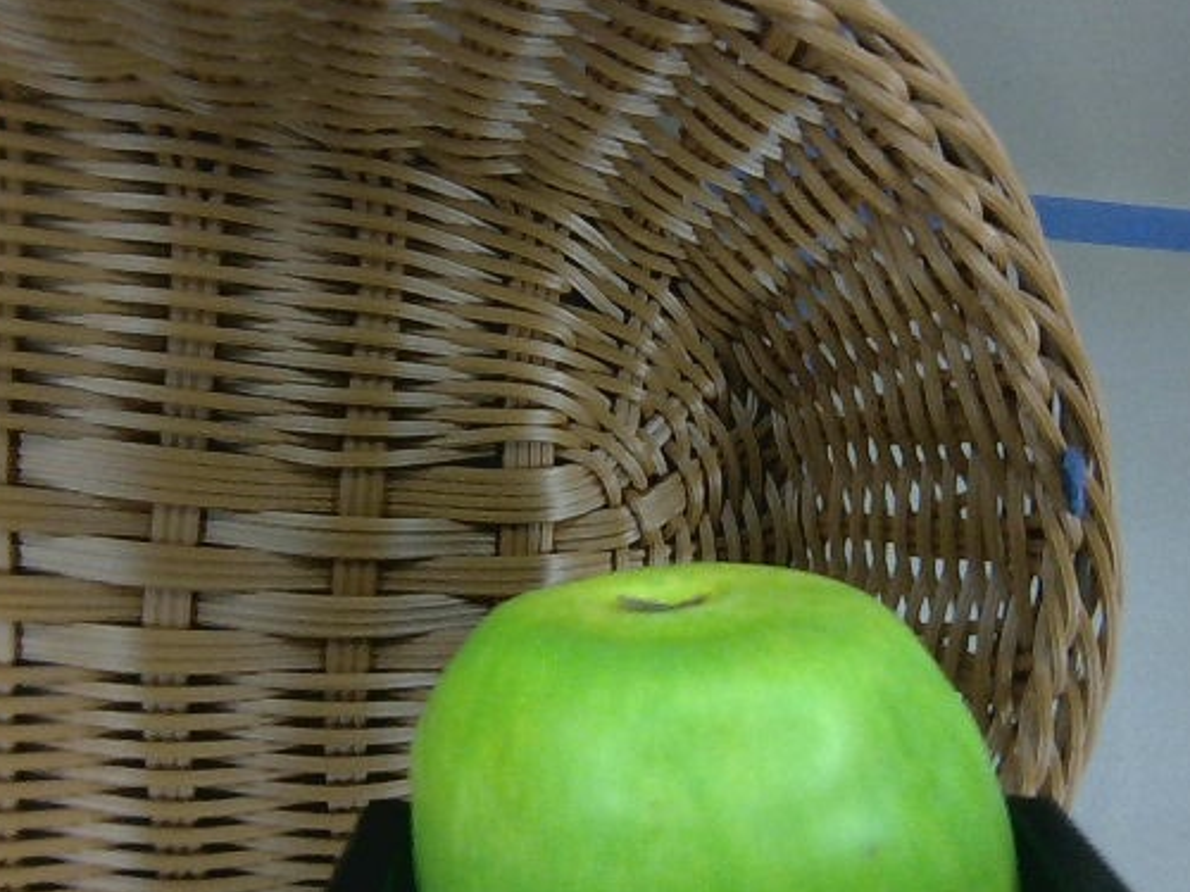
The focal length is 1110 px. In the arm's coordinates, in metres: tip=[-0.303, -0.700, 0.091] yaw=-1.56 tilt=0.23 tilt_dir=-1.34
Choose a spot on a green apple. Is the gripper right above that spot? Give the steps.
Green apple: pixel (710, 802)
Going straight down, the gripper lands at: (702, 840)
Offset right in the image ≈ -0.008 m
Offset up in the image ≈ 0.018 m
Image right, in the arm's axes = (cos(yaw), sin(yaw)) = (cos(-1.56), sin(-1.56)) = (0.011, -1.000)
Image up, in the arm's axes = (-sin(yaw), cos(yaw)) = (1.000, 0.011)
Move = offset right × image right + offset up × image up = -0.008 × (0.011, -1.000) + 0.018 × (1.000, 0.011) = (0.018, 0.008) m
Target = tip + move = (-0.303, -0.700) + (0.018, 0.008) = (-0.285, -0.692) m
Length of the move = √(0.018² + 0.008²) = 0.01970 m
Lined up (within 0.02 m)? 0.01970 < 0.02, so yes
